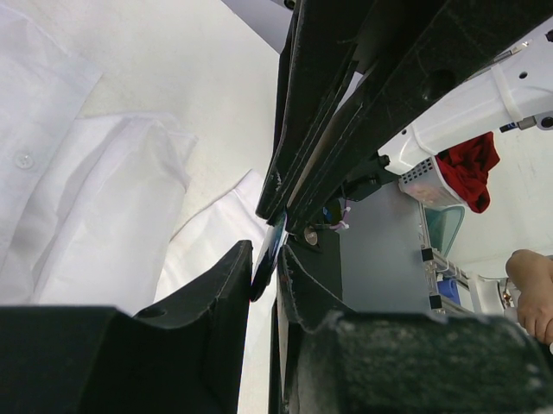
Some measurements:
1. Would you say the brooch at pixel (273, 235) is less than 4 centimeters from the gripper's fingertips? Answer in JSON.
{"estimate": true}
